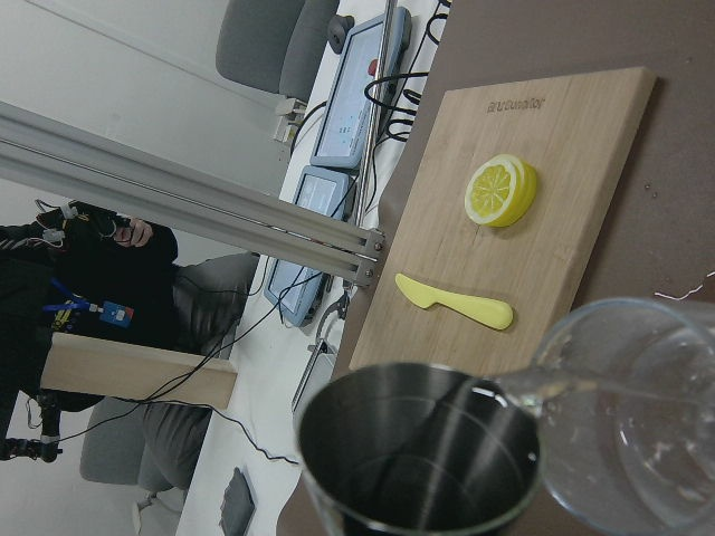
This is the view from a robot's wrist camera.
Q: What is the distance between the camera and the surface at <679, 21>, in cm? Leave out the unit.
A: 36.8
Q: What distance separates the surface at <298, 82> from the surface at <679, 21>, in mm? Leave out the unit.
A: 1661
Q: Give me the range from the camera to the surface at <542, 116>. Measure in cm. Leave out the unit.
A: 44.8
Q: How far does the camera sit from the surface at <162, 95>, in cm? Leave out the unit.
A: 223.1
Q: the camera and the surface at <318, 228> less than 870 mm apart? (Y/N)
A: Y
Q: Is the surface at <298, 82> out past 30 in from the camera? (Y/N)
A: Y
